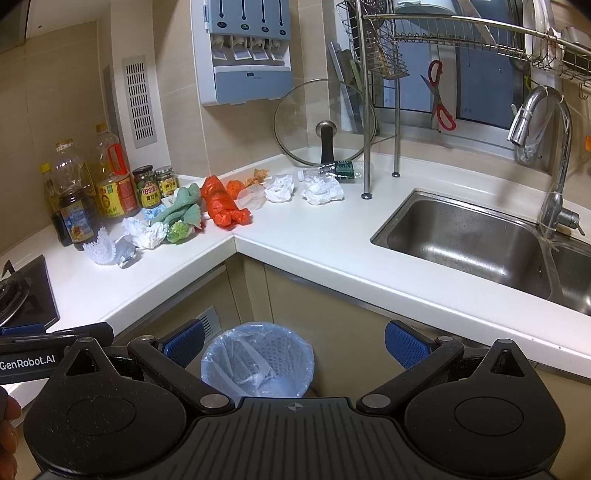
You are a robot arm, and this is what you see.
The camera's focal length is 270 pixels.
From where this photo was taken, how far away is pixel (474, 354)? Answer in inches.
3 in
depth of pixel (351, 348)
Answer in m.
0.51 m
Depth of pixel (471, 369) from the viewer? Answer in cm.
7 cm
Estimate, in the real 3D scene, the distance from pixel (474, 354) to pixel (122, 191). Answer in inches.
32 in
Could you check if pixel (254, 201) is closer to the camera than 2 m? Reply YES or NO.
YES
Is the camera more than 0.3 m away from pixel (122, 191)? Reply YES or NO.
YES
